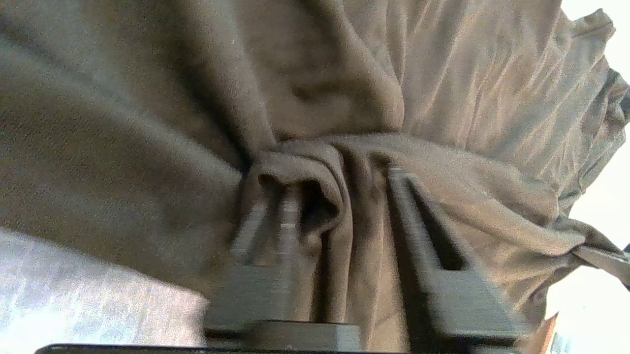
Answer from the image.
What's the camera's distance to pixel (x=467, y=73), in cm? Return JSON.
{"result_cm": 16.9}
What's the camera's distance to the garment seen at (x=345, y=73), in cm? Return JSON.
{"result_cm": 11.1}
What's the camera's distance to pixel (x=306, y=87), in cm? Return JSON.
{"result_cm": 11.2}
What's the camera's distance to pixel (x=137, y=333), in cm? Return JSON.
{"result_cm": 10.9}
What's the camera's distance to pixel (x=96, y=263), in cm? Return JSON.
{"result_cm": 9.5}
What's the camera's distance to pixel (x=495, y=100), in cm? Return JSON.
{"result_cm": 20.2}
